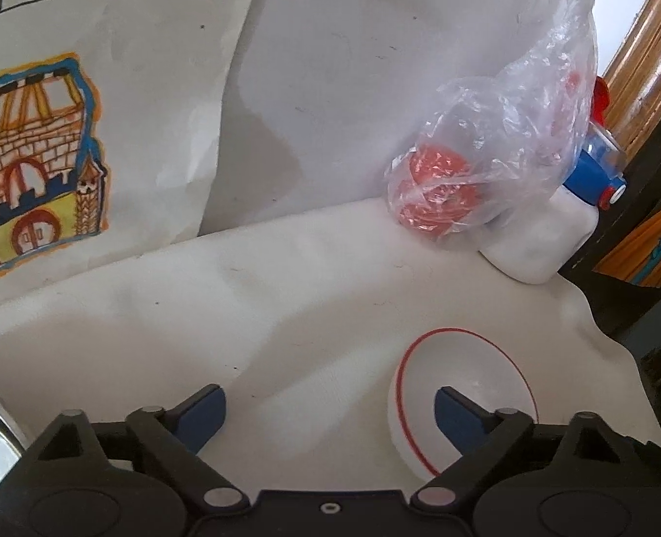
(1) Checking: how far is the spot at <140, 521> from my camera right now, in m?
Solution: 0.04 metres
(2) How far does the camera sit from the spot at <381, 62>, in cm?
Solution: 21 centimetres
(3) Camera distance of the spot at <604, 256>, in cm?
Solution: 57 centimetres
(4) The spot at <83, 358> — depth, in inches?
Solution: 6 inches
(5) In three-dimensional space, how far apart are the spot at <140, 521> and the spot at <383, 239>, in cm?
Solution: 25 centimetres
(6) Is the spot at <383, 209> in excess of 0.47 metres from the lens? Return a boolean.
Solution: false
